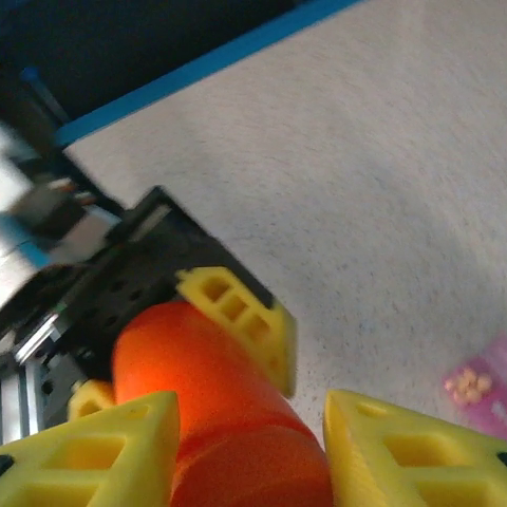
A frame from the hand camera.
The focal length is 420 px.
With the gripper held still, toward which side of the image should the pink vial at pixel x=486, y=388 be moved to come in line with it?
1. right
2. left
2

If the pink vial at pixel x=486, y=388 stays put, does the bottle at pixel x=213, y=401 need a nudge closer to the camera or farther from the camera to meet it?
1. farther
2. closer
1

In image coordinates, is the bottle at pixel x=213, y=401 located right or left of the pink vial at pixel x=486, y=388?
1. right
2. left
2

